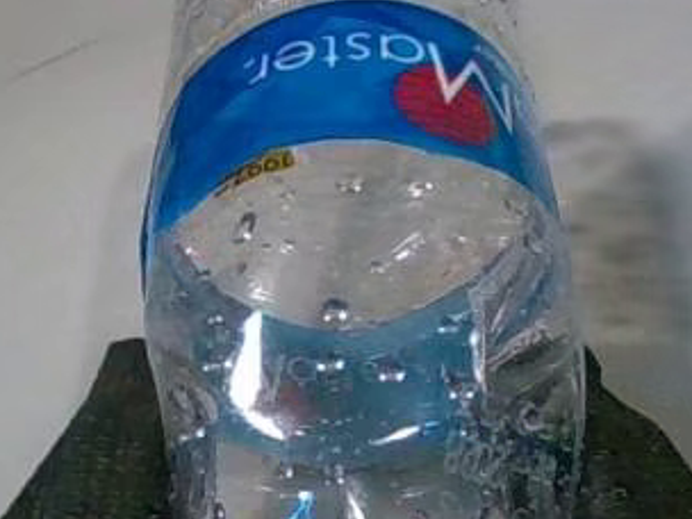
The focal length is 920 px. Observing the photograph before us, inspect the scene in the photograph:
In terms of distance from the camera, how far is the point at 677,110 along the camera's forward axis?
0.192m

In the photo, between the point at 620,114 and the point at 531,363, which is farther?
the point at 620,114

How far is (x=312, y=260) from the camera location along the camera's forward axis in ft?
0.263

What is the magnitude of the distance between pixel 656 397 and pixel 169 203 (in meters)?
0.078

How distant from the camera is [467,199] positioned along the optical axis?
0.285 feet

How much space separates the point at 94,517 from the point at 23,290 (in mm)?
116

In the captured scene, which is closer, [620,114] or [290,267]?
[290,267]

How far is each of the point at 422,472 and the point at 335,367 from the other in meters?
0.011

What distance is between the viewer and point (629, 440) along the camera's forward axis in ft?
0.261

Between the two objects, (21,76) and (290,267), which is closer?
(290,267)

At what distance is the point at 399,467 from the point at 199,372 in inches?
0.76

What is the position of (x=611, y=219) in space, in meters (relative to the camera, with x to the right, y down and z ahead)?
(0.047, -0.007, 0.168)

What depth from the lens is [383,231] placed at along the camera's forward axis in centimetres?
8.2

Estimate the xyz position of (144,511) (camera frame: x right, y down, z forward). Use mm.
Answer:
(-16, 20, 70)

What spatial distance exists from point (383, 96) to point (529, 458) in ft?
0.127

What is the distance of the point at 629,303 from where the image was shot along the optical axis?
150 mm

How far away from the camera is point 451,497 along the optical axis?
0.070 m

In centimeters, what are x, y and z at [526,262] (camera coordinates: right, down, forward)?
(1.6, 0.0, 8.5)

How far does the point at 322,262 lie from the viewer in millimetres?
80

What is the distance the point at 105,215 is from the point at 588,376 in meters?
0.125

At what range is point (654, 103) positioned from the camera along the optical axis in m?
0.195
